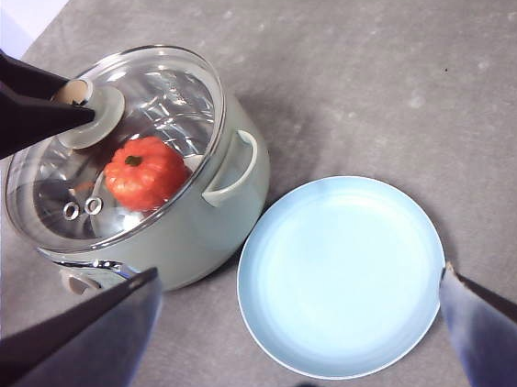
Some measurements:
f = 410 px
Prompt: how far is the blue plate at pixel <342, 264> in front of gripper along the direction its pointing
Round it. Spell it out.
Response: Twenty-five centimetres

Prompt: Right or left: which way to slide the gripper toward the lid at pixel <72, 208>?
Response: Left

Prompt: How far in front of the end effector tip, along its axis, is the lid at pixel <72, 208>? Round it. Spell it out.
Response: Twenty-two centimetres

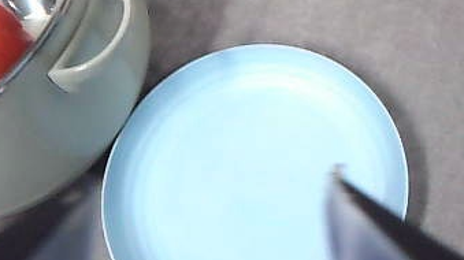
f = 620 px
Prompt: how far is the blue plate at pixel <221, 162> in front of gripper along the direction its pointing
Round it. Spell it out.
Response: Twenty-six centimetres

